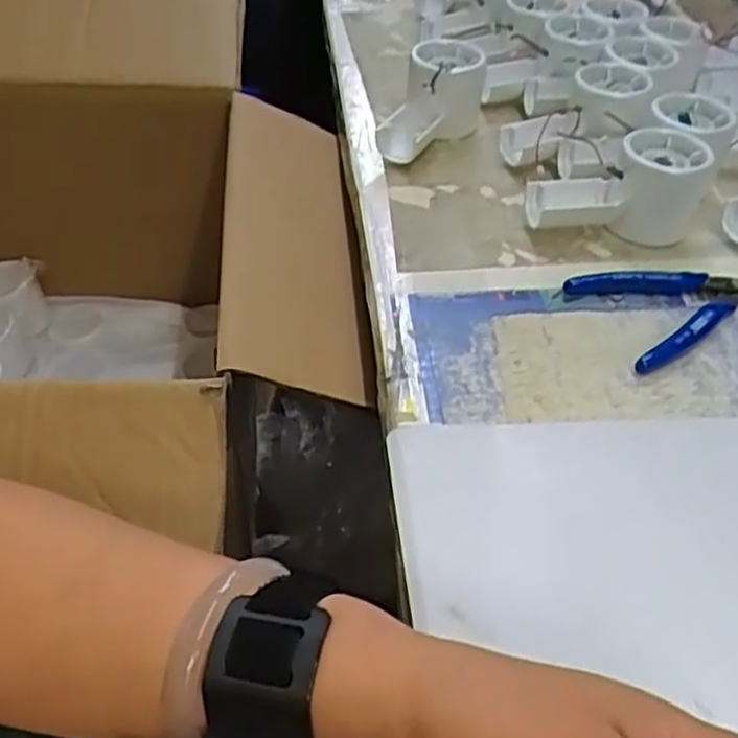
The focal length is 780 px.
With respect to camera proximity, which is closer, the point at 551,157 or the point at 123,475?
the point at 123,475

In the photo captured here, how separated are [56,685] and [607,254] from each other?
0.405m

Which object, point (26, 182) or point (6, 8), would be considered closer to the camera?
point (6, 8)

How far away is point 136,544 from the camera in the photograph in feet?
0.933

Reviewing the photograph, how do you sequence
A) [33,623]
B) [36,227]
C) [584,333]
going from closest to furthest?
[33,623] < [584,333] < [36,227]

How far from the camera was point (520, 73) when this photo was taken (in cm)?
65.5

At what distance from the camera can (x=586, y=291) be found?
1.573ft

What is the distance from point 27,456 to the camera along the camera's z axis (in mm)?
390

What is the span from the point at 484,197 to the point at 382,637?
0.385m

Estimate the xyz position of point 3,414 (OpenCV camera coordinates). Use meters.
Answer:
(-0.182, 0.023, 0.387)

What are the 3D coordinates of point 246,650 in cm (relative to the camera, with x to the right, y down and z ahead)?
(-3.9, 8.9, 24.4)

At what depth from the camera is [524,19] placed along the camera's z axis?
67.5cm

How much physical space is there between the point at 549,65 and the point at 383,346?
347 mm

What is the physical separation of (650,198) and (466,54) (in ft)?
0.644

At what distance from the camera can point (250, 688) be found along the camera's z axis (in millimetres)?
241

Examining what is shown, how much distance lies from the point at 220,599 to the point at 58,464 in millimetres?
167

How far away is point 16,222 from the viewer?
83.7 cm

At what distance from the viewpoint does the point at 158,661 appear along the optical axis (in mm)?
260

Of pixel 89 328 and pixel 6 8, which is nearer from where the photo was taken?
pixel 6 8

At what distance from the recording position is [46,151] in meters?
0.710

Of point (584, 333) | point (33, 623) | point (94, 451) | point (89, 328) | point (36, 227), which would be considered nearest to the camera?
point (33, 623)

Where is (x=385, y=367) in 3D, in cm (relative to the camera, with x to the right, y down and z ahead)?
(0.9, -0.1, 43.3)

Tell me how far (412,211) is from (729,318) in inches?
8.44
